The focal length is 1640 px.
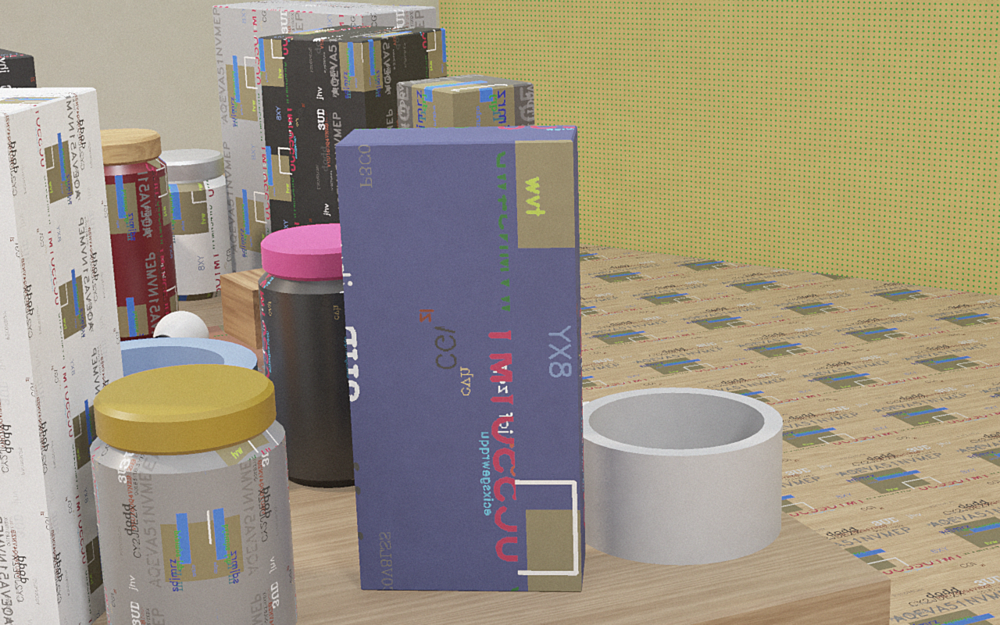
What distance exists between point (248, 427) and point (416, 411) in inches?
3.19

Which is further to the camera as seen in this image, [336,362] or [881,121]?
[881,121]

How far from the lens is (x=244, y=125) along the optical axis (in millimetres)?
1098

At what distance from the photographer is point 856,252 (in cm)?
417.1

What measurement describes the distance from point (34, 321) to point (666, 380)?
2856 mm

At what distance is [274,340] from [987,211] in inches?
135.34

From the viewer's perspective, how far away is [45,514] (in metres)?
0.603

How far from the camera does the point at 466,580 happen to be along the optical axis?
0.659m

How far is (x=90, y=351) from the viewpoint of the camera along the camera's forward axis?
0.632 metres

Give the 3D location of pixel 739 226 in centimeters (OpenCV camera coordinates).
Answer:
(63.7, -22.9, 435.5)

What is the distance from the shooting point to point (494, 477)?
0.646 m

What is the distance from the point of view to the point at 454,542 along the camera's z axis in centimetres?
65.5

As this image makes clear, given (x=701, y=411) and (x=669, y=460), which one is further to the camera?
(x=701, y=411)

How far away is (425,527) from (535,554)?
1.78 inches

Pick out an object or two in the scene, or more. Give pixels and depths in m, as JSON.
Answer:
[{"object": "box", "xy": [465, 356], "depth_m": 0.634}]

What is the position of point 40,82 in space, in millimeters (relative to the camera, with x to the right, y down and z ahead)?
(-1030, -515, 3668)

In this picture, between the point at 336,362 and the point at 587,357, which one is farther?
the point at 587,357

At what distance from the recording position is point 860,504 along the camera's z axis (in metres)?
2.711
